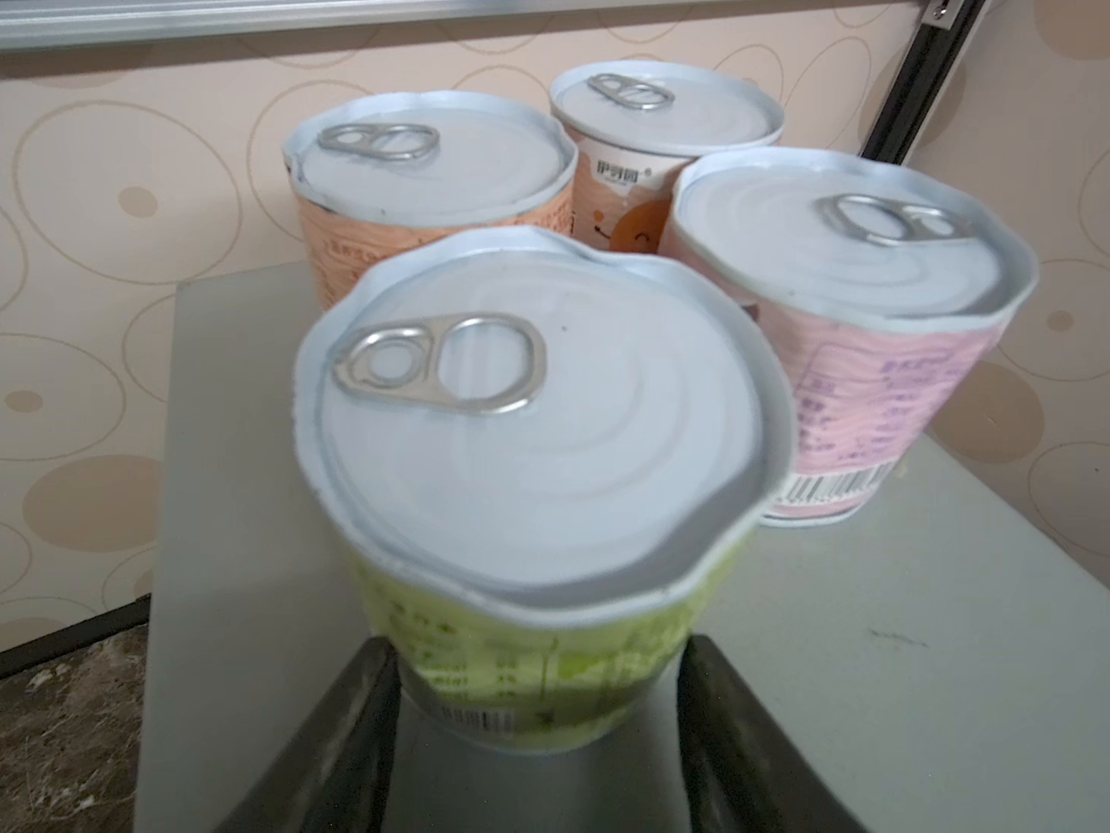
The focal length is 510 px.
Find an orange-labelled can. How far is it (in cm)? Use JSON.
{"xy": [427, 182], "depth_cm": 12.0}
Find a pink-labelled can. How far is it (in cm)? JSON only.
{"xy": [862, 363], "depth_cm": 9.7}
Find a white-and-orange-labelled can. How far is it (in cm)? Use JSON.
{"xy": [665, 119], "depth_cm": 15.7}
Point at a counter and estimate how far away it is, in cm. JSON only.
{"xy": [917, 632], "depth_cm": 11.6}
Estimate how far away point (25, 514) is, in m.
0.39
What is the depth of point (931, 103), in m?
0.49
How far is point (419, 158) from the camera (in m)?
0.13
